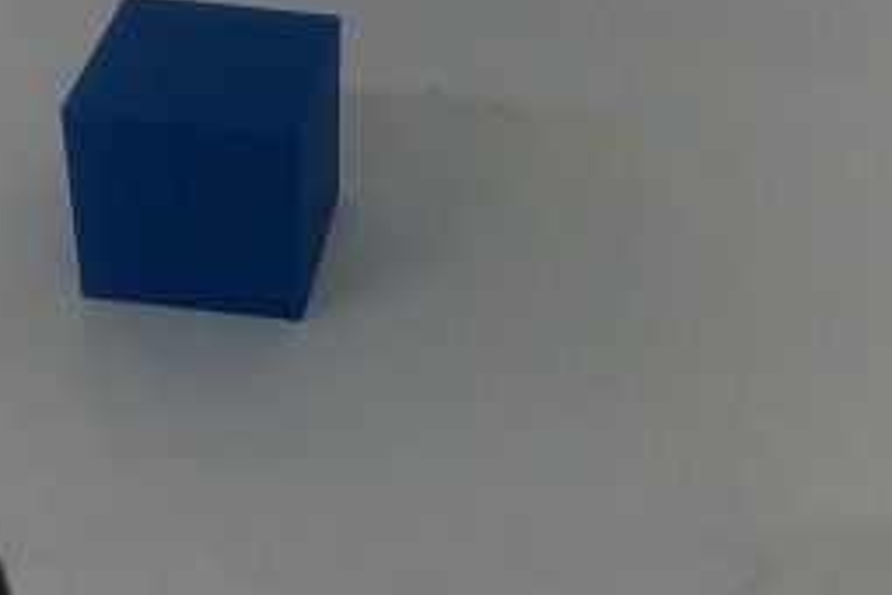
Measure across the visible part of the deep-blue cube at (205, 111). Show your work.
Actual size ≈ 7.2 cm
Edge pixels: (185, 307), (216, 5)
Size in pixels = √((216 - 185)² + (307 - 5)²) = 304 px
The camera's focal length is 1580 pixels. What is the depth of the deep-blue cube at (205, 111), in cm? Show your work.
Depth = focal length · actual size / size in pixels = 1580 · 7.2 / 304 = 37.4 cm
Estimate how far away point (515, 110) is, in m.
0.45
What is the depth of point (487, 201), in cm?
40.9
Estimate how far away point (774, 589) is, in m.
0.31
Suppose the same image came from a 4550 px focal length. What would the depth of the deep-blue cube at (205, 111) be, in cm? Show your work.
Depth = focal length · actual size / size in pixels = 4550 · 7.2 / 304 = 107.8 cm
